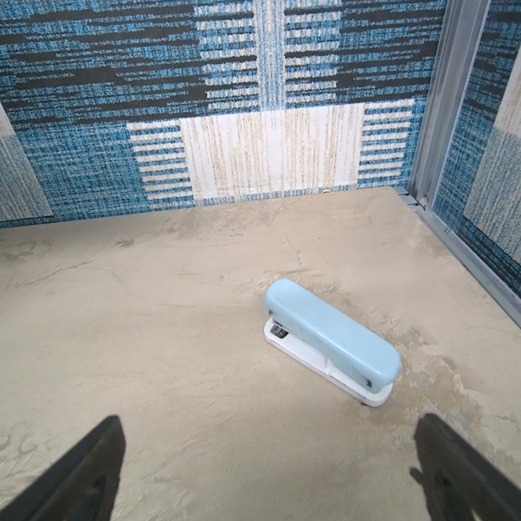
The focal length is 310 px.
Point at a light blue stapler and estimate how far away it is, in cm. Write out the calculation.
Pixel: (308, 328)
Edge pixels: (265, 301), (393, 383)
Span in pixels = sqrt((393 - 265)**2 + (383 - 301)**2) = 152 px
Real span ~ 10.0 cm
Distance = focal length * real span / span in pixels = 310 * 10.0 / 152 = 20.4 cm
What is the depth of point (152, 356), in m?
0.26
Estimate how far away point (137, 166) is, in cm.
44.5
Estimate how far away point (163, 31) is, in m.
0.37
